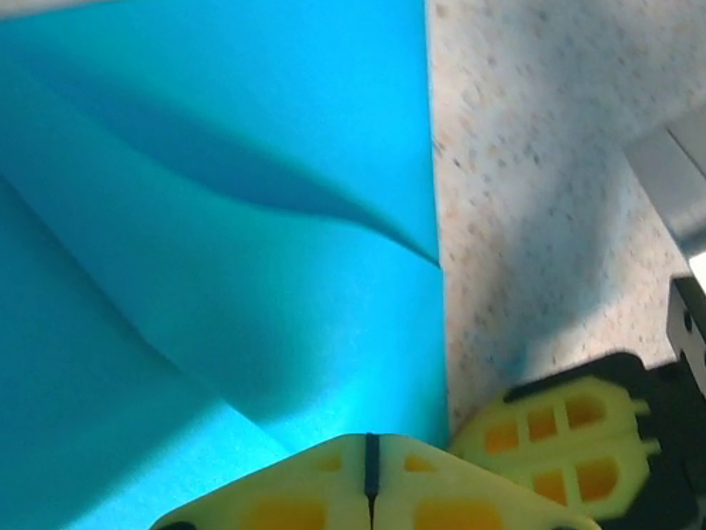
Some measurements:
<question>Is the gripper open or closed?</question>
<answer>The gripper is closed, with its yellow fingertips together.</answer>
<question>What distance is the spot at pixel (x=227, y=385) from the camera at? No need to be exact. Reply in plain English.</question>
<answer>I'd say 10 cm.</answer>
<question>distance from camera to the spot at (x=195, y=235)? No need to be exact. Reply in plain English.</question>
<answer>9 cm from the camera.</answer>
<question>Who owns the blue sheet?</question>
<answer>I can't tell from the photo who owns it.</answer>
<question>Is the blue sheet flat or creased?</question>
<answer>Creased</answer>
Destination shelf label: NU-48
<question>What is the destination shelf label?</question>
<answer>The destination shelf label is NU-48.</answer>
